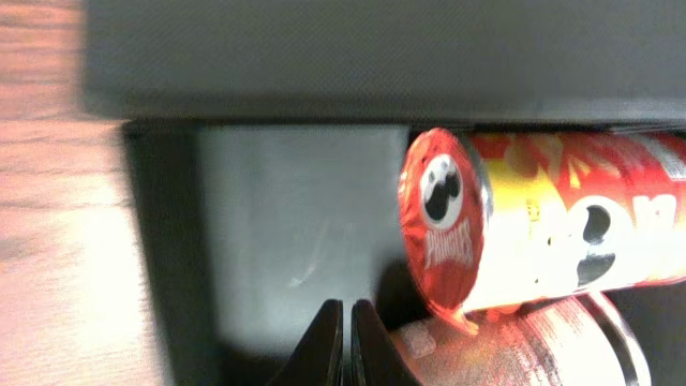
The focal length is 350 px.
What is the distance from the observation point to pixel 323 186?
15.8cm

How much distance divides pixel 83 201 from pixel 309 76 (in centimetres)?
12.5

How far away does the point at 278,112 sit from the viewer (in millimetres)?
71

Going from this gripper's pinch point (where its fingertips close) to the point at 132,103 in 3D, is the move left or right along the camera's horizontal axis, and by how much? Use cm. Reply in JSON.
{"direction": "left", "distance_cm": 3.9}

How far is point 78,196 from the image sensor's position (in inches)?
5.51

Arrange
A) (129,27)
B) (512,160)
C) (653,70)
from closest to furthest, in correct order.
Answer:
(129,27) < (653,70) < (512,160)

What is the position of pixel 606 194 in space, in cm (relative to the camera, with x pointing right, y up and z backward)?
(8.4, 0.0, -11.2)

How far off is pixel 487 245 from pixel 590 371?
3.18 inches

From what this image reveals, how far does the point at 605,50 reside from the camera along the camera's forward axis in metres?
0.09

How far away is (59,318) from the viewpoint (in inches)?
6.06

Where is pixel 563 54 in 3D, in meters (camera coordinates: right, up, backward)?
(0.053, 0.034, -0.084)

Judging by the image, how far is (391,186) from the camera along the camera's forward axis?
0.17 m

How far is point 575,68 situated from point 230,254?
14.4 centimetres

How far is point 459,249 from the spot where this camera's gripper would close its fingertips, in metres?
0.05

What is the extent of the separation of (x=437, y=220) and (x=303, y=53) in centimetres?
8.4

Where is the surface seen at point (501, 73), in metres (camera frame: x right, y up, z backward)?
(0.036, 0.028, -0.080)

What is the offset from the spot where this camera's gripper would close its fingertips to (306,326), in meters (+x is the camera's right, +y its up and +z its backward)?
(-0.019, -0.034, -0.082)

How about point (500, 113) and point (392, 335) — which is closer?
point (500, 113)

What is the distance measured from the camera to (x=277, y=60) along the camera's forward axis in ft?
0.23

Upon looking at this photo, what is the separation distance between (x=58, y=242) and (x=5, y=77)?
0.07m

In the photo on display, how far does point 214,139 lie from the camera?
14.3 centimetres

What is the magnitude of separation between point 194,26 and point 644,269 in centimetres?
15.8

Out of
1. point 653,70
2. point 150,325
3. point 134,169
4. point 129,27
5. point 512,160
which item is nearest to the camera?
point 129,27

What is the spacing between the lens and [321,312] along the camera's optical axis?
0.274ft

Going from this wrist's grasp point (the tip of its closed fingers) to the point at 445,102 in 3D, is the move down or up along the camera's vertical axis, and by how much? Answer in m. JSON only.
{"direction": "up", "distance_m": 0.054}

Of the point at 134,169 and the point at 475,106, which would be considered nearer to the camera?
the point at 475,106

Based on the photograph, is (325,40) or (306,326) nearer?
(325,40)
